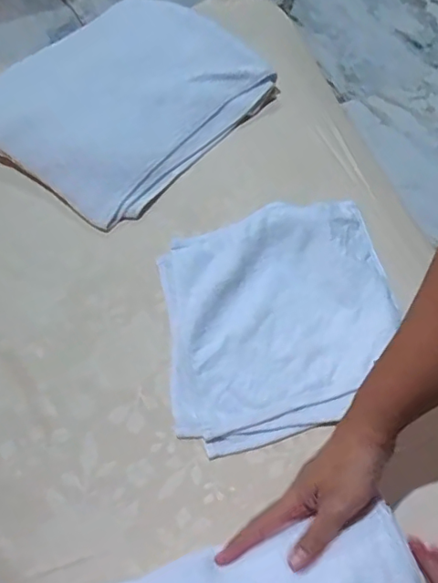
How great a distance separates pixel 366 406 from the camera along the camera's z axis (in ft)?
1.273

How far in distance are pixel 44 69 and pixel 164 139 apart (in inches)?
7.78

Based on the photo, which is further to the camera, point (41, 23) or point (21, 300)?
point (41, 23)

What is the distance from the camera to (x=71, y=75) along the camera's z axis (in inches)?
28.49

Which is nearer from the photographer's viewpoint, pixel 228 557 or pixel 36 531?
pixel 228 557

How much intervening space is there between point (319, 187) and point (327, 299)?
0.199m

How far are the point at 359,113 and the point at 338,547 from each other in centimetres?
121.1

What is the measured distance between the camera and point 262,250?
60.1 centimetres

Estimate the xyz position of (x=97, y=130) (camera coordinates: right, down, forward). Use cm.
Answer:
(-14.5, -19.3, 68.2)

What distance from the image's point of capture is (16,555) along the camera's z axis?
19.51 inches

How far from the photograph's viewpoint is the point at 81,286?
637 millimetres

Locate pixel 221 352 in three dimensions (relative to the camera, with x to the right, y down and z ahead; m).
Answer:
(0.003, 0.066, 0.565)

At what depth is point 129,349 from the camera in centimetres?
58.7

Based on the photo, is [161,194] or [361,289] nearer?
[361,289]

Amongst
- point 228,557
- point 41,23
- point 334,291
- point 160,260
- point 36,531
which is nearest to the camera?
point 228,557

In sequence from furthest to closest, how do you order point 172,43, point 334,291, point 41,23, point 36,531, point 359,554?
point 41,23
point 172,43
point 334,291
point 36,531
point 359,554

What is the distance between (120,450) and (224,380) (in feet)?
0.401

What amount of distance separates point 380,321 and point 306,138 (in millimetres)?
264

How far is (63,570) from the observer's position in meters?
0.486

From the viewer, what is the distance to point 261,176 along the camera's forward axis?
0.684 meters

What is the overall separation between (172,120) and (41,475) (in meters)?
0.439

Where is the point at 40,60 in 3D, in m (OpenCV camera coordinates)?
(-0.232, -0.302, 0.754)

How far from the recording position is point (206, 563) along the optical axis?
421 millimetres
